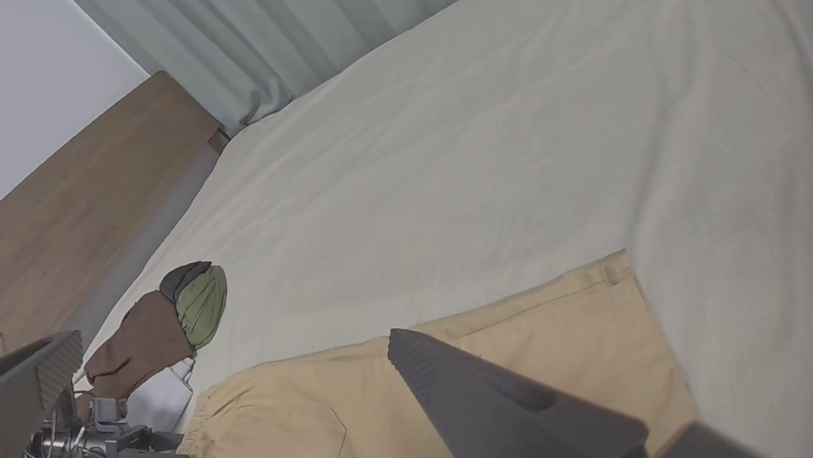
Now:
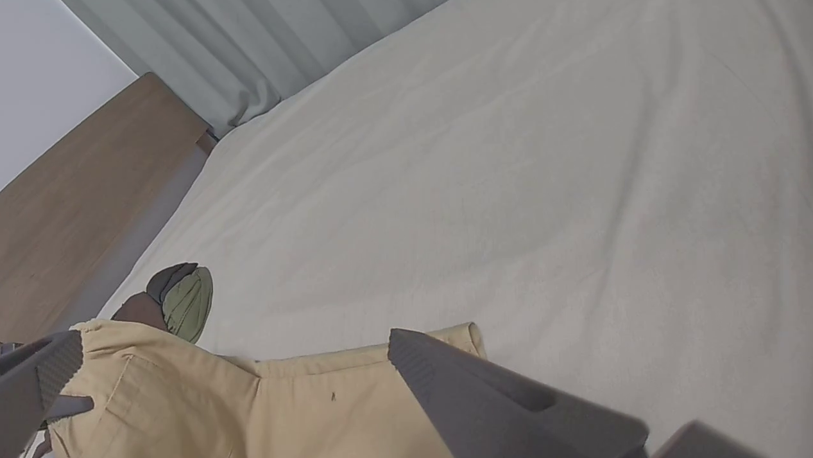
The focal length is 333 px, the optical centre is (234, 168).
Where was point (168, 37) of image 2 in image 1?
[179, 36]
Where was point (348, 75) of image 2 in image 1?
[361, 73]
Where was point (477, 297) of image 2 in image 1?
[497, 296]
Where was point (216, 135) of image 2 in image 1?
[228, 133]
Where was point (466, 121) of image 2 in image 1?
[482, 120]
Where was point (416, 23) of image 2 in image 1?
[429, 21]
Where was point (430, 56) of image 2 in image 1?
[444, 54]
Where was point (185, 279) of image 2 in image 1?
[199, 278]
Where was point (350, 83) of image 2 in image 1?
[363, 81]
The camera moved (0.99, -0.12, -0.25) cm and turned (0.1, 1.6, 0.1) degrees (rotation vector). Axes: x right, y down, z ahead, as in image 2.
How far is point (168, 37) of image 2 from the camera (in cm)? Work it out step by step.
Match in image 1: (179, 36)
Lens distortion: small
Corrected for the turn = (179, 36) rotated by (-0.1, -1.6, -0.1) degrees = (169, 36)
Parallax in x = 169 - 168 = 1 px, too small to triangulate
Depth by eye ~ 134.2 cm
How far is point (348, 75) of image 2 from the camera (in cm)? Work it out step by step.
Match in image 1: (361, 73)
Lens distortion: too large to triangulate
Depth by eye ~ 98.4 cm
